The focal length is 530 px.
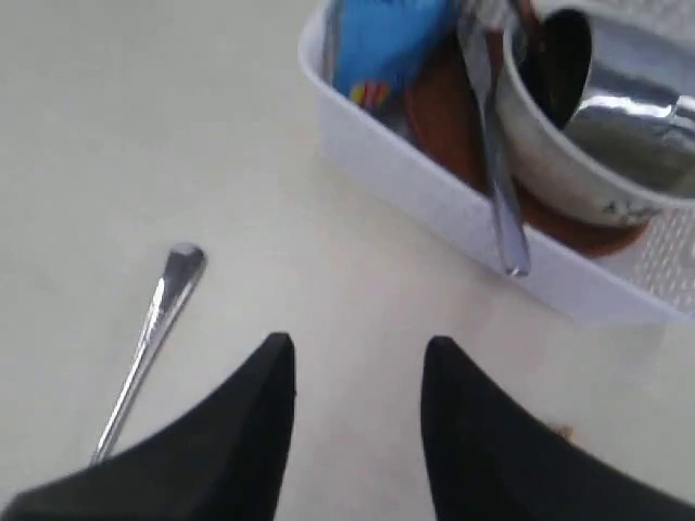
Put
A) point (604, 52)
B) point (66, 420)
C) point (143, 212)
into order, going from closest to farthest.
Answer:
point (604, 52) → point (66, 420) → point (143, 212)

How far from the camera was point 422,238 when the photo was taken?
0.31 m

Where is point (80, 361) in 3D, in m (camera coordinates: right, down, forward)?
(-0.137, 0.064, 0.279)

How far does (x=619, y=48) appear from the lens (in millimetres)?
225

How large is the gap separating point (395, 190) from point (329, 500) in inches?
6.35

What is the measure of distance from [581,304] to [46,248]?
283 mm

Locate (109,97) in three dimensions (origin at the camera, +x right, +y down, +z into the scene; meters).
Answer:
(-0.138, -0.082, 0.313)

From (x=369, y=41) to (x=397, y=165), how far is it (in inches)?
2.16

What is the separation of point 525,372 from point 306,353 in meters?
0.12

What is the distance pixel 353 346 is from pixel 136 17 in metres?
0.23

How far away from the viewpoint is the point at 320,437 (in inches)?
10.99

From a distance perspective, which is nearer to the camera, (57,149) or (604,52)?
(604,52)

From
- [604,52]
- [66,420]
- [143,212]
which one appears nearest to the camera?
[604,52]

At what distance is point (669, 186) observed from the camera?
0.25 meters

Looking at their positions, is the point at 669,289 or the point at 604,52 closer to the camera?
the point at 604,52

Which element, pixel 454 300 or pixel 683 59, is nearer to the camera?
pixel 683 59

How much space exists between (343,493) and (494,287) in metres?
0.14

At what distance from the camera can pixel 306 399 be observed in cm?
28.3

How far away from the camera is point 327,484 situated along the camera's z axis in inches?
10.78

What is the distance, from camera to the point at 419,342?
0.971 feet

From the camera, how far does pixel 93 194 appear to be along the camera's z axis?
300 mm

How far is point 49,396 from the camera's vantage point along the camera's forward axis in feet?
0.90

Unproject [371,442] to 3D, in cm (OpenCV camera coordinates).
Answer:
(1.3, 10.6, 28.1)
